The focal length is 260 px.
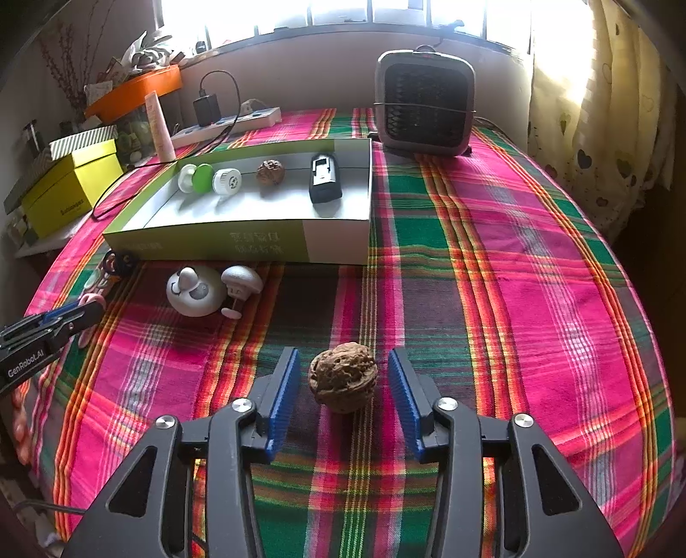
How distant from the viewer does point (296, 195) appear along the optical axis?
0.23 meters

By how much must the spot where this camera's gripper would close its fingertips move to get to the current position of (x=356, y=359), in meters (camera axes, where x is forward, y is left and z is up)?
(-0.027, -0.005, 0.008)

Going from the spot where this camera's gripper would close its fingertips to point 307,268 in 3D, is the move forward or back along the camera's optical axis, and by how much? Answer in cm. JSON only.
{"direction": "forward", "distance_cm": 4.2}

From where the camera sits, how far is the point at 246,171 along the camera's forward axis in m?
0.27

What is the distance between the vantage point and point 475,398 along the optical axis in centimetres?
11.0

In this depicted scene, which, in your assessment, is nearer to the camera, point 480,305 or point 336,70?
point 480,305

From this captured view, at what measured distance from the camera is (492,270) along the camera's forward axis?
16.1cm

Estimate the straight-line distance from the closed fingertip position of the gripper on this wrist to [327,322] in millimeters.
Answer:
25

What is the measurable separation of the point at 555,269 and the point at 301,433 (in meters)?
0.21

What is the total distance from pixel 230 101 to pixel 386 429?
0.76 metres

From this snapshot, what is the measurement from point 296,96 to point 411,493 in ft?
2.35

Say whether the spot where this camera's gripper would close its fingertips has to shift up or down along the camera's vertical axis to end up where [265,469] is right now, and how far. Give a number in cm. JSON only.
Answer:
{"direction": "down", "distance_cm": 4.5}

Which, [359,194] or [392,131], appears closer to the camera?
[359,194]

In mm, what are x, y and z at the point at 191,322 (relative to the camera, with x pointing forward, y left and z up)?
(148, 95, -22)

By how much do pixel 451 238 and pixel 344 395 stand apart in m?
0.14

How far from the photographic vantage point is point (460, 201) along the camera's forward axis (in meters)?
0.21

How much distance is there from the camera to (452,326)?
0.449 ft

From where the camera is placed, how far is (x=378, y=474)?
0.301 ft

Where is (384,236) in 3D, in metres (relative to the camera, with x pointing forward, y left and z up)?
(0.187, -0.031, 0.037)

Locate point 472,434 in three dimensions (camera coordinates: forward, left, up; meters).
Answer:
(0.061, -0.038, -0.042)

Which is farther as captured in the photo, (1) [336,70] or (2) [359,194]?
(1) [336,70]

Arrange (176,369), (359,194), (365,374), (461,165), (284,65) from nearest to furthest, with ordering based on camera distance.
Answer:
(365,374) → (176,369) → (359,194) → (461,165) → (284,65)

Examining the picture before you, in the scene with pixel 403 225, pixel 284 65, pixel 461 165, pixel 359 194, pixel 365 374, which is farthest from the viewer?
pixel 284 65

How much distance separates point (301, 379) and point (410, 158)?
269 mm

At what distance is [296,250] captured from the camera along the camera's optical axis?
0.16 meters

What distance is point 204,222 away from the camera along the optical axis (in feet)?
0.50

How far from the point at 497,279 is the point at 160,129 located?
52.8cm
